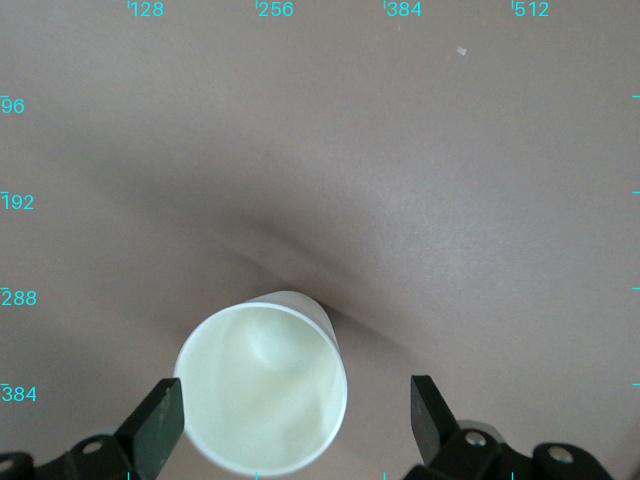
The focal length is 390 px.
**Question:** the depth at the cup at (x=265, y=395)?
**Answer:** Approximately 20.9 cm

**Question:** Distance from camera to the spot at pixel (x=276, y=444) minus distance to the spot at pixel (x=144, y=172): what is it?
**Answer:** Approximately -6.8 cm

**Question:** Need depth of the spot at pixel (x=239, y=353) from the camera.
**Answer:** Approximately 22.1 cm

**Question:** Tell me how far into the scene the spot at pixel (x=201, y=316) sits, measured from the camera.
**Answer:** Approximately 24.4 cm

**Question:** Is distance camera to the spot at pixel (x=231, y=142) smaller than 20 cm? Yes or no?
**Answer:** No

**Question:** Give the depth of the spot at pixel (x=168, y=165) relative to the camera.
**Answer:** Approximately 24.0 cm

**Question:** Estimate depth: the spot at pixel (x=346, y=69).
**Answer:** Approximately 22.8 cm

